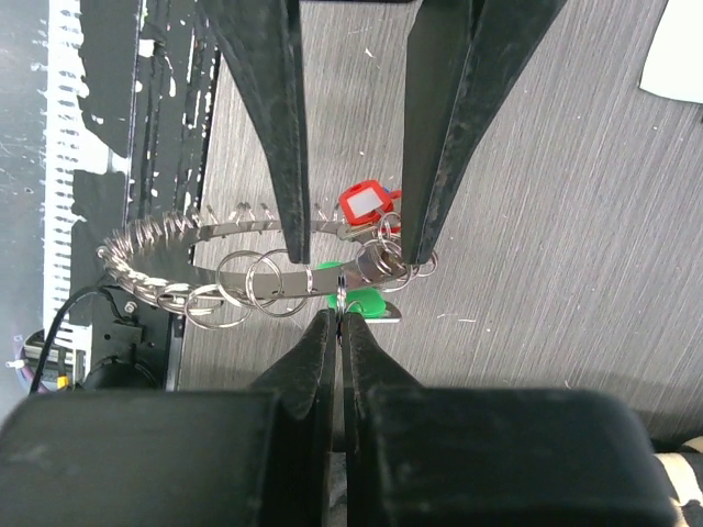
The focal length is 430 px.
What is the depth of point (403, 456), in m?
0.032
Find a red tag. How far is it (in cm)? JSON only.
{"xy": [363, 200], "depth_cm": 20.4}
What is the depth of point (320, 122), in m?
0.361
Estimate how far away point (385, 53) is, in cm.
34.7
